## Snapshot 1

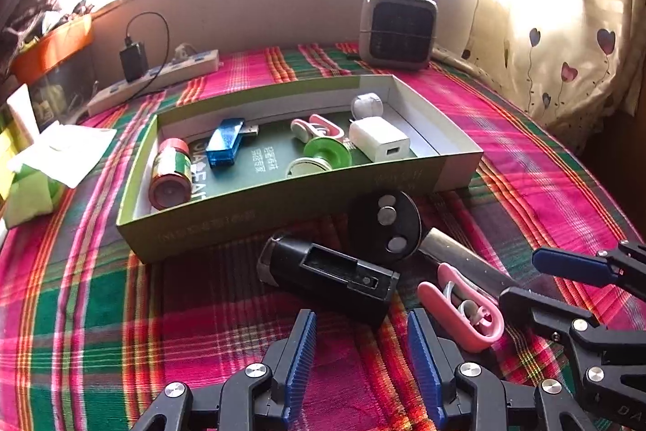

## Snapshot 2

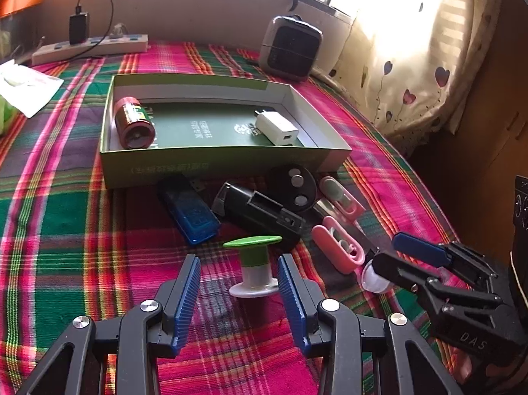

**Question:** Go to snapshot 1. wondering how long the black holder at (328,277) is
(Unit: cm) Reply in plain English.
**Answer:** I'd put the black holder at (328,277) at 6.5 cm.

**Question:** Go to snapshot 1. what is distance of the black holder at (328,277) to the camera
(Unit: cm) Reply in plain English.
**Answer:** Roughly 12.4 cm.

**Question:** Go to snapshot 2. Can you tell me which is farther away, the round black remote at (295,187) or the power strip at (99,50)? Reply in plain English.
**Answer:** I'd go with the power strip.

